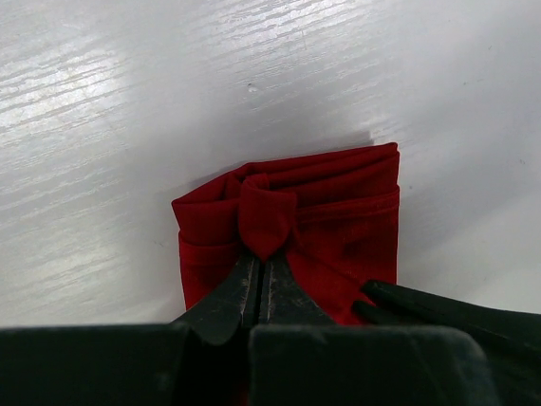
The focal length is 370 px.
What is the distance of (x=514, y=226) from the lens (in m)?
0.195

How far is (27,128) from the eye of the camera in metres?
0.119

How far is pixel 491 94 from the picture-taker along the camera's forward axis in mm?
159

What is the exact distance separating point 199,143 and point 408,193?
0.096m

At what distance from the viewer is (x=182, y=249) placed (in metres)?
0.139

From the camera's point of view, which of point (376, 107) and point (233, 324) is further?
point (376, 107)

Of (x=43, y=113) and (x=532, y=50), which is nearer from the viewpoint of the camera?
(x=43, y=113)

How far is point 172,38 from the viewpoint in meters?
0.120

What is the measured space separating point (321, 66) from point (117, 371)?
12.6 centimetres

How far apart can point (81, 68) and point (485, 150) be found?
0.552 ft

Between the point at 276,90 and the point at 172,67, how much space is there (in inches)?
1.43

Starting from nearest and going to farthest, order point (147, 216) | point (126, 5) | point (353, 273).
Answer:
point (126, 5)
point (147, 216)
point (353, 273)

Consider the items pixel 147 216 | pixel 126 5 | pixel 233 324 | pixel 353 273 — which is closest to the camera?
pixel 233 324

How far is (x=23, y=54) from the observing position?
4.39 inches

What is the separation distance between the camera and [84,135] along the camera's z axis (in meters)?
0.124

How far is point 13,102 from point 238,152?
7.2cm

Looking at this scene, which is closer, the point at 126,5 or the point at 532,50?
the point at 126,5

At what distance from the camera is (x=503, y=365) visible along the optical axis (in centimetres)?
9.6

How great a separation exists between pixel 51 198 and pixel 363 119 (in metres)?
0.118

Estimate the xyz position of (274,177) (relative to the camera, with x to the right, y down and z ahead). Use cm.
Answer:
(0.2, -0.9, 14.2)

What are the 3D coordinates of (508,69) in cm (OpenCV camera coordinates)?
(10.2, -5.7, 15.7)

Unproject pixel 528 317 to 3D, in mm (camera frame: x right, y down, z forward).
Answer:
(69, 31, 96)

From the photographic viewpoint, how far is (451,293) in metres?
0.201
